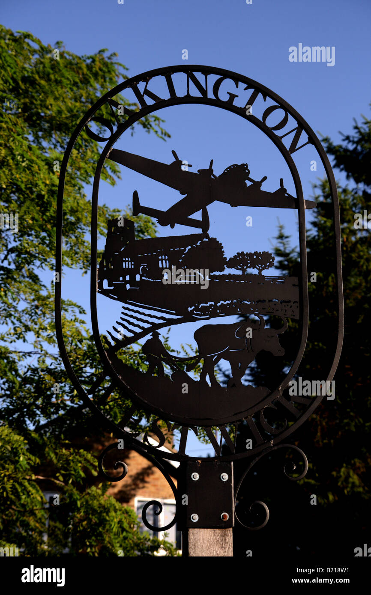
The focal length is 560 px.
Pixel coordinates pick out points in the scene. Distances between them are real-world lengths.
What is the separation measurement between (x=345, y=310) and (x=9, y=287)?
5182 millimetres

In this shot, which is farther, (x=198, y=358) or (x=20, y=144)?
(x=20, y=144)

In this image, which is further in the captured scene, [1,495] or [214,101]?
[1,495]

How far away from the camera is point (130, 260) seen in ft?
8.11

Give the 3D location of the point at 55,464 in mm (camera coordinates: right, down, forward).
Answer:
(-1439, 1840, 6133)

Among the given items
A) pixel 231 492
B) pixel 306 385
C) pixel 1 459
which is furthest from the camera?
pixel 1 459

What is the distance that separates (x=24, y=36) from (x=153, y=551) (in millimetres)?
6441

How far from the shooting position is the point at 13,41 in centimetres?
671

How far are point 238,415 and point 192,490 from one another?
1.18 ft

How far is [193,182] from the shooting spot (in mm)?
2615

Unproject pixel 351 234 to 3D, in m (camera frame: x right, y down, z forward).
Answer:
(2.84, -1.08, 9.48)

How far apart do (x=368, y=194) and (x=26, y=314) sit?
6.96 metres

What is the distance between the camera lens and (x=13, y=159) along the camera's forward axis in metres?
5.80

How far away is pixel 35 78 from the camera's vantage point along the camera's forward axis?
6703 millimetres

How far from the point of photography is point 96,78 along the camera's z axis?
23.8 ft

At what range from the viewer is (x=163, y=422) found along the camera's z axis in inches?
234

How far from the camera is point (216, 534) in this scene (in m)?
2.26

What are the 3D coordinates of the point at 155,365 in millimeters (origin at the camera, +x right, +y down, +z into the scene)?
(-133, 298, 2441)

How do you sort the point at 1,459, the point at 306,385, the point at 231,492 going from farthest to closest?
the point at 1,459
the point at 306,385
the point at 231,492

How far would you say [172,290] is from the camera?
244 cm

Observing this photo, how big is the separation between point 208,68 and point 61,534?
18.1 feet

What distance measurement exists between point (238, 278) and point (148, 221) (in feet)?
14.9
